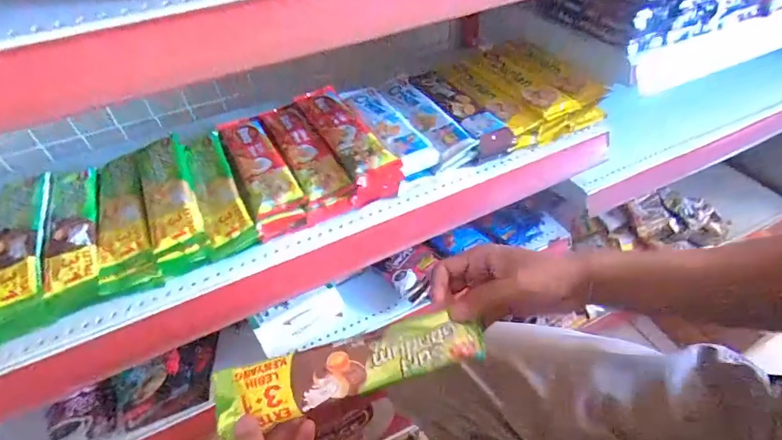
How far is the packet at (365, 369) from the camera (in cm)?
32.1
